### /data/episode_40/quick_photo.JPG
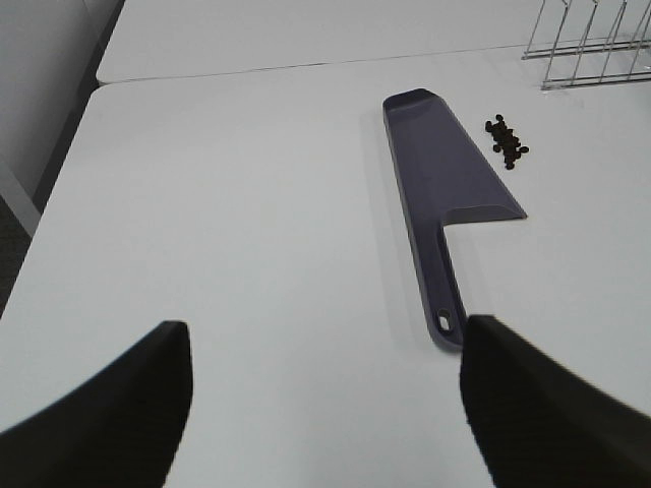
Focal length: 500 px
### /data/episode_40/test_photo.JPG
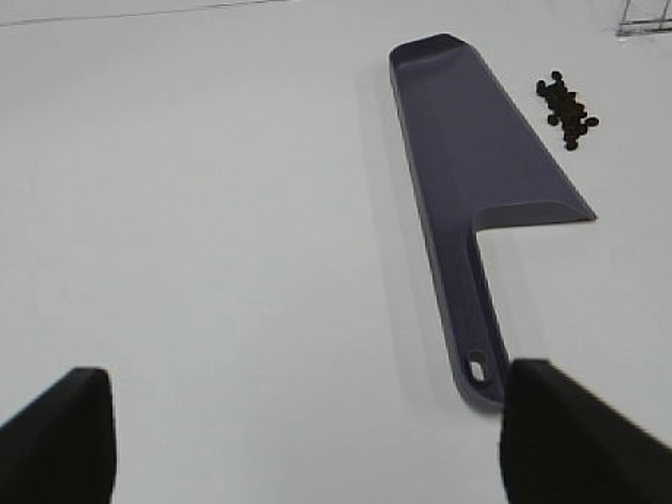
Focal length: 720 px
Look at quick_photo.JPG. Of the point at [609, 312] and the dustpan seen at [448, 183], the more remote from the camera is the dustpan seen at [448, 183].
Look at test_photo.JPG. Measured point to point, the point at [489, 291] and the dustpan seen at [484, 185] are 8.9 cm apart.
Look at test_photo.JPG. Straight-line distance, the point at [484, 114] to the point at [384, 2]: 16.7 cm.
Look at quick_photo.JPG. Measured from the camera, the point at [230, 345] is 39.7 cm away.
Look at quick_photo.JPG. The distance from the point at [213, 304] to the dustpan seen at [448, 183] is 25.6 cm.
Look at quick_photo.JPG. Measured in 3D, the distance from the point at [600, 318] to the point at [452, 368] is 13.0 cm.
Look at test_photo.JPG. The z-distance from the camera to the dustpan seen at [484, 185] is 49.8 cm.
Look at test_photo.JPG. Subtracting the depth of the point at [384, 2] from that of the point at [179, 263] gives -18.0 cm.
